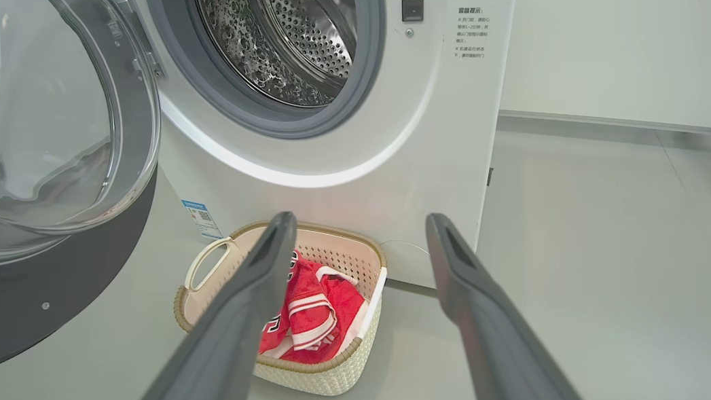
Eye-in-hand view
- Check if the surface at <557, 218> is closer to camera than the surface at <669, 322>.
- No
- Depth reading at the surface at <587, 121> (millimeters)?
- 891 mm
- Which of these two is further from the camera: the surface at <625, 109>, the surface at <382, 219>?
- The surface at <625, 109>
